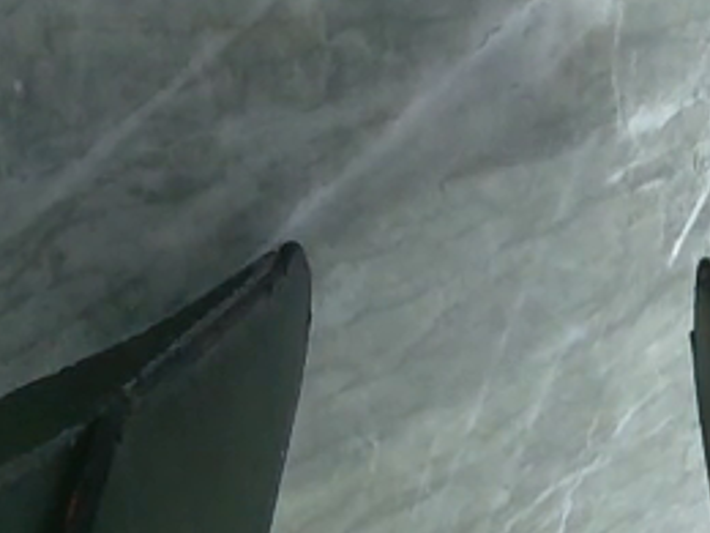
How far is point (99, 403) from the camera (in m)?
0.10

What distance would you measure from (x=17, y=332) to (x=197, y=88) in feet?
0.12

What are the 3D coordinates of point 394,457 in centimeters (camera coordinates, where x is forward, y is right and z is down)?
(19.2, 0.8, 3.3)

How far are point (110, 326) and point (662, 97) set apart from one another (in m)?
0.09

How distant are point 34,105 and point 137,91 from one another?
0.01 m

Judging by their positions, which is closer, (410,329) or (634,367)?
(410,329)

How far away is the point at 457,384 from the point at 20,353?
75mm

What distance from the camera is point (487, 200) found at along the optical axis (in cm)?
16.7

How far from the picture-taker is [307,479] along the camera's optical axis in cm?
18.4

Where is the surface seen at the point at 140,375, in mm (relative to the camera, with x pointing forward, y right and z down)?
(104, -19, 10)

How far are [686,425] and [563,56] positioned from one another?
0.11 metres

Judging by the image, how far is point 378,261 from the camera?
6.45 inches

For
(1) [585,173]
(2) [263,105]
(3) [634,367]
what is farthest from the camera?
(3) [634,367]

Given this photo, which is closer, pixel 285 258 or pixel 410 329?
pixel 285 258

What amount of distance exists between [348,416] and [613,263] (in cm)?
5.4

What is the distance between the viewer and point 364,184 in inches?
6.06

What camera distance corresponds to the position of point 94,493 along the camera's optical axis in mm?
89

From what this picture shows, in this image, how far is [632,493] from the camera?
0.783ft

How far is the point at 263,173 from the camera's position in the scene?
0.14m

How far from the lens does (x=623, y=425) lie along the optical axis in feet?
0.73

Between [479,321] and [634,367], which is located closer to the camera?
[479,321]

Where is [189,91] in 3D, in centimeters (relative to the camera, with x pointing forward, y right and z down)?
(13.4, -2.0, -2.1)

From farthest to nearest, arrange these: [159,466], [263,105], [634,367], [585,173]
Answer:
[634,367]
[585,173]
[263,105]
[159,466]
